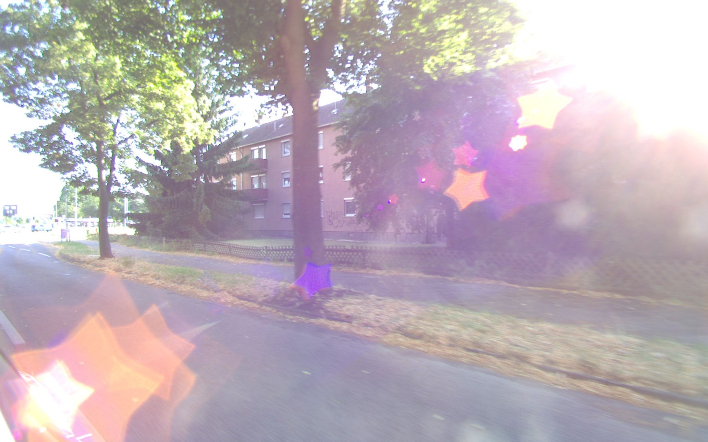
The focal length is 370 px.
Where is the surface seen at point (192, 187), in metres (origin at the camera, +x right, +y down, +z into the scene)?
(-13.15, -2.63, 29.91)

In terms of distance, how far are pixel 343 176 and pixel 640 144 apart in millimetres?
20959

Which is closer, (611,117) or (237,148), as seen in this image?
(611,117)

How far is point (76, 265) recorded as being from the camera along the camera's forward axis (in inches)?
621

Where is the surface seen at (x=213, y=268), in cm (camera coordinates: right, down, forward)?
(-499, 164, 1308)

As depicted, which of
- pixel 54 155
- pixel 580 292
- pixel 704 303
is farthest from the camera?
pixel 54 155

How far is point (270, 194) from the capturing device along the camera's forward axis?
34.9 m

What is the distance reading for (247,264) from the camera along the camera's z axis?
13940mm

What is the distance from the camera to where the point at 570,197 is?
8814 mm

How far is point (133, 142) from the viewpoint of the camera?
686 inches

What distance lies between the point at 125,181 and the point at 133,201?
1076 millimetres

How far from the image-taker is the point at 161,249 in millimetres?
20715

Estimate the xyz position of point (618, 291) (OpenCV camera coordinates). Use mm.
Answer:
(4916, 1276, 6980)

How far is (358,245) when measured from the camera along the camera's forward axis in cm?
1117

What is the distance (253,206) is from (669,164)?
3332 cm

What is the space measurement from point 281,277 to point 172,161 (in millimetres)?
21546

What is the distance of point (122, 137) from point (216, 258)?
7686 mm

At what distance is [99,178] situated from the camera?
1512cm

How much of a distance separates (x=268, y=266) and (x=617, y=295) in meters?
9.94

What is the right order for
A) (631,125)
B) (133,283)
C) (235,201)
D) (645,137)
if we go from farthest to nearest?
(235,201) → (133,283) → (631,125) → (645,137)

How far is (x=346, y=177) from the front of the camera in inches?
1139

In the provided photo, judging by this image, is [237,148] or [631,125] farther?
[237,148]

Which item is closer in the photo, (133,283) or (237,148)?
(133,283)
